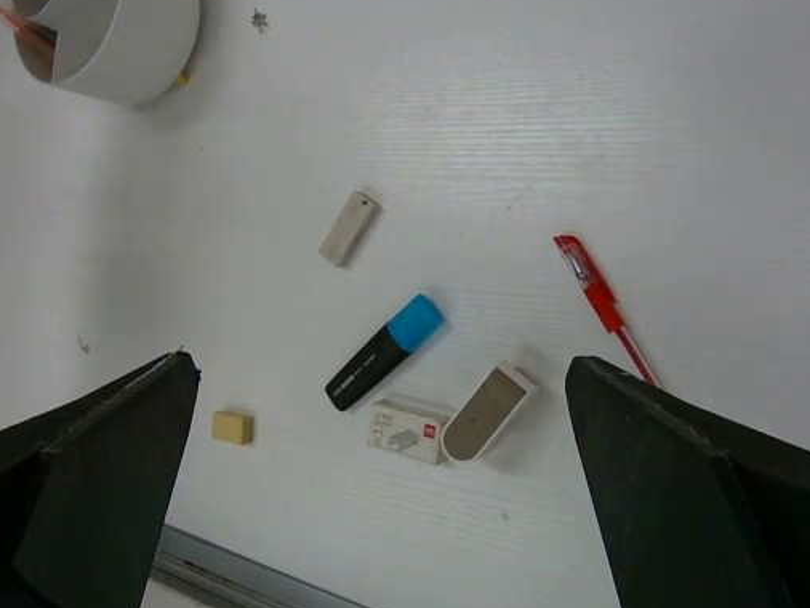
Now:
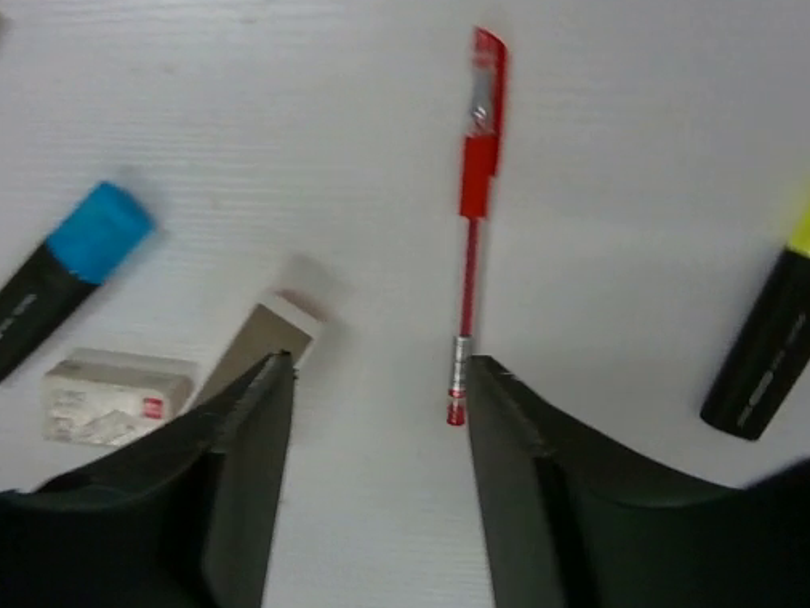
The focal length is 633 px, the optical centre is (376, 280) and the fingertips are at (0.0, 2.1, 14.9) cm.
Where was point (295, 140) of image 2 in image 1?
[528, 275]
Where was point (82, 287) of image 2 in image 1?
[401, 353]
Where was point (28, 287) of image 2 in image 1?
[372, 350]
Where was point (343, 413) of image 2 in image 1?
[548, 454]
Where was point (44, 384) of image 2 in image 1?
[372, 409]
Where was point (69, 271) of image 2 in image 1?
[396, 342]
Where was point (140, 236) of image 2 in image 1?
[436, 326]
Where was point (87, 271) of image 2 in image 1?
[405, 344]
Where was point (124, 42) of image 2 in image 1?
[439, 220]
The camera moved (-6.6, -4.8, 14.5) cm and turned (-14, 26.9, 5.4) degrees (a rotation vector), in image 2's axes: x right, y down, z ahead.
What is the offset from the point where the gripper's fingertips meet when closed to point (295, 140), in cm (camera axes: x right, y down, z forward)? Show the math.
Match in image 1: (528, 275)
Lens distortion: small
With the camera's turn undone = (528, 275) rotated by (14, -26.9, -5.4) degrees = (215, 114)
Disparity in x = 215 - 295 = -80 px
Pixels from centre = 215 - 376 = -161 px
Depth = (focal length * move right - pixels from centre * move ahead) / disparity = (633 * (-6.6) - (-161) * 14.5) / (-80) = (-4177.8 - (-2334.5)) / (-80) = -1843.3 / (-80) = 23.0 cm
Right of the camera = (x - centre x) * depth / focal length = (295 - 376) * 23.0 / 633 = -2.9 cm
Down from the camera = (y - centre y) * depth / focal length = (140 - 280) * 23.0 / 633 = -5.1 cm
Offset = (right, down, depth) - fingertips = (-2.9, -5.1, 23.0) - (0.0, 2.1, 14.9) = (-2.9, -7.2, 8.1) cm
Would closing now pinch that exact spot? no
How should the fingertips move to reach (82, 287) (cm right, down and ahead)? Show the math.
Match in image 1: (401, 353)
Lens distortion: small
With the camera's turn undone = (401, 353) rotated by (14, -26.9, -5.4) degrees = (84, 207)
Disparity in y = 207 - 287 = -80 px
Pixels from centre = 207 - 280 = -73 px
Depth = (focal length * move down - pixels from centre * move ahead) / disparity = (633 * (-4.8) - (-73) * 14.5) / (-80) = (-3038.4 - (-1058.5)) / (-80) = -1979.9 / (-80) = 24.7 cm
Right of the camera = (x - centre x) * depth / focal length = (82 - 376) * 24.7 / 633 = -11.5 cm
Down from the camera = (y - centre y) * depth / focal length = (287 - 280) * 24.7 / 633 = 0.3 cm
Offset = (right, down, depth) - fingertips = (-11.5, 0.3, 24.7) - (0.0, 2.1, 14.9) = (-11.5, -1.8, 9.8) cm
Would closing now pinch that exact spot? no
